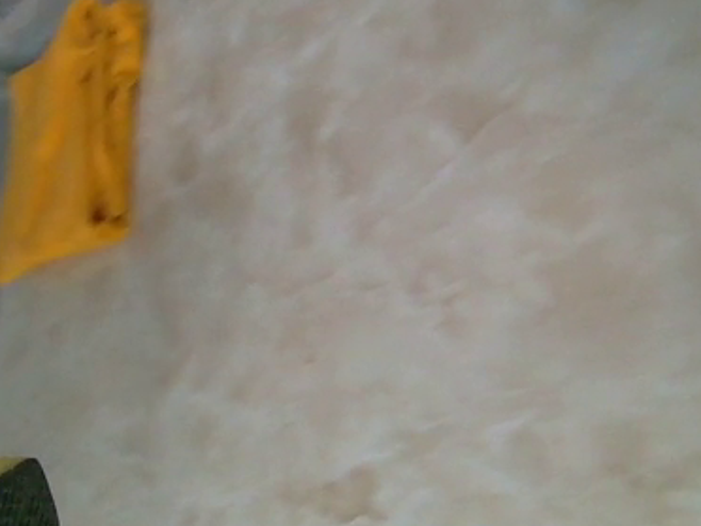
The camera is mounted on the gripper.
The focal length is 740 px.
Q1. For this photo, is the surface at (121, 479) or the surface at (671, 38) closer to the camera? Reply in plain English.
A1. The surface at (121, 479) and the surface at (671, 38) differ in depth, and the closer of them is the surface at (671, 38).

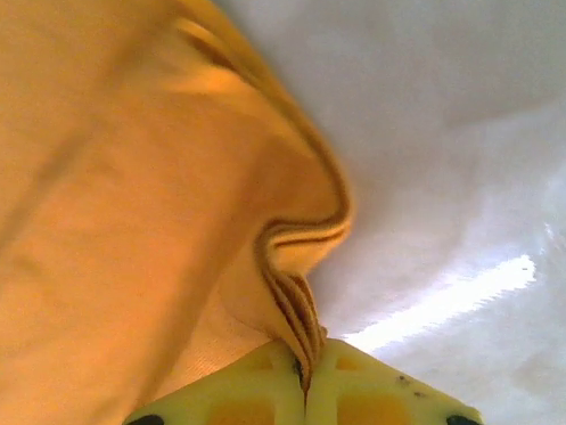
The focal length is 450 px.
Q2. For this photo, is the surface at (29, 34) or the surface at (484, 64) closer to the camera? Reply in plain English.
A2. The surface at (29, 34) and the surface at (484, 64) differ in depth, and the closer of them is the surface at (484, 64).

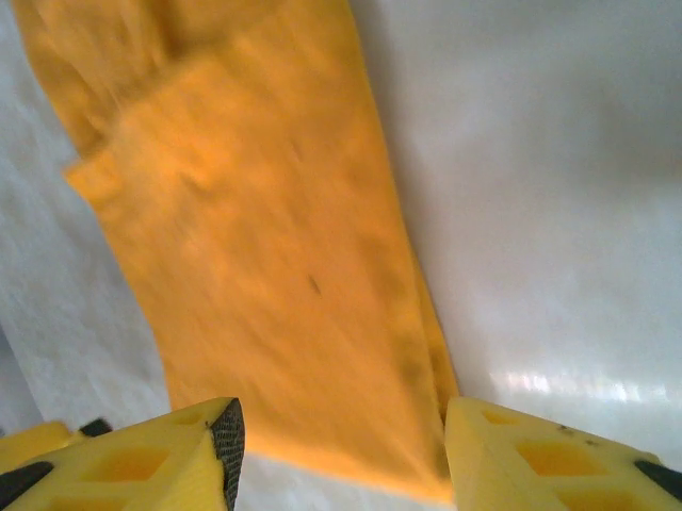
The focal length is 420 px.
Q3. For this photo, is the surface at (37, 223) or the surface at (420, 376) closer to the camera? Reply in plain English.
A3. The surface at (37, 223) and the surface at (420, 376) differ in depth, and the closer of them is the surface at (420, 376).

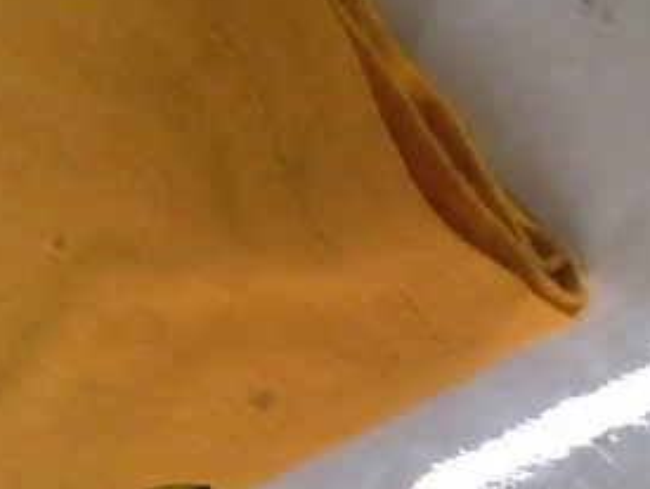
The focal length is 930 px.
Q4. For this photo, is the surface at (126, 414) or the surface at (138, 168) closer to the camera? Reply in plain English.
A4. The surface at (126, 414) and the surface at (138, 168) differ in depth, and the closer of them is the surface at (138, 168).

